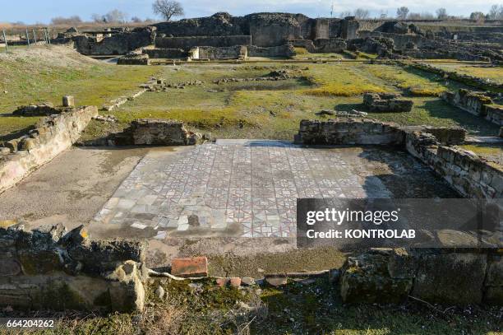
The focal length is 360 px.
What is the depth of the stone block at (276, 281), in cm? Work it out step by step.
Edges: (264, 280), (287, 279)
Actual span ~ 35.4 cm
Span in pixels = sqrt((287 - 264)**2 + (280 - 279)**2) = 23 px
Distance from the camera = focal length * actual span / span in pixels = 360 * 35.4 / 23 = 554.1 cm
